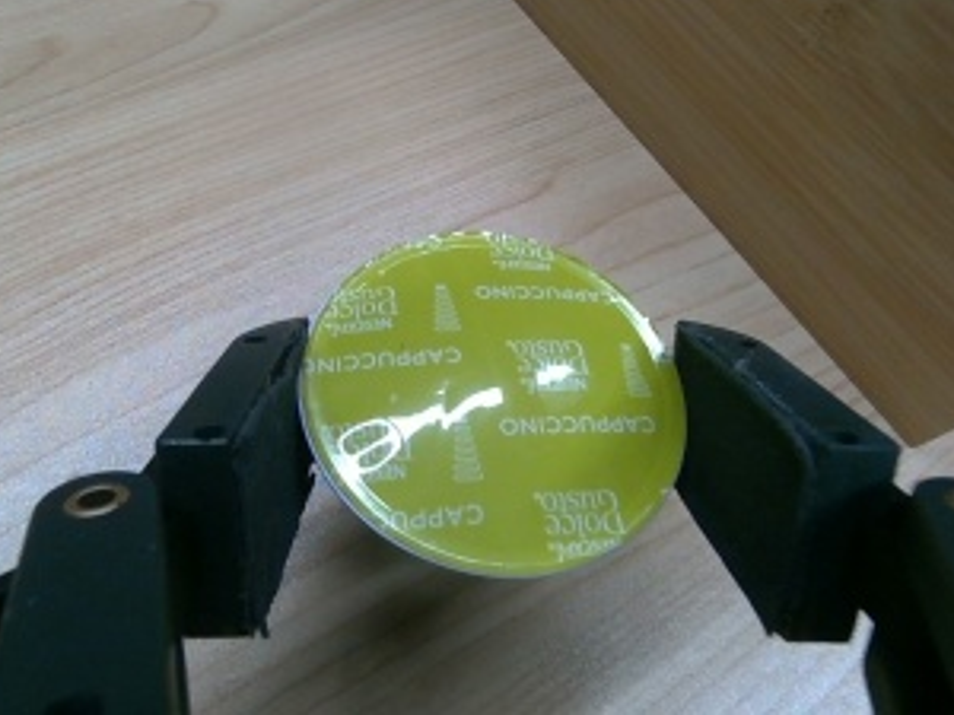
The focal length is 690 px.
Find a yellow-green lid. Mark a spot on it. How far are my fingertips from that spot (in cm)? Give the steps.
Where the fingertips would meet: pixel (481, 380), depth ~ 11.4 cm
Yellow-green lid: pixel (494, 405), depth ~ 7.9 cm
Ahead = object depth - fingertip depth = 7.9 - 11.4 = -3.5 cm
Right of the fingertips ~ -0.1 cm
Down from the fingertips ~ 0.1 cm
Distance = sqrt(ahead**2 + right**2 + down**2) = sqrt((-3.5)**2 + (-0.1)**2 + 0.1**2) = 3.5 cm
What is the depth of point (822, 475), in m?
0.065
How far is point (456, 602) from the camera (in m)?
0.121
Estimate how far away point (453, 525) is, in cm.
7.2
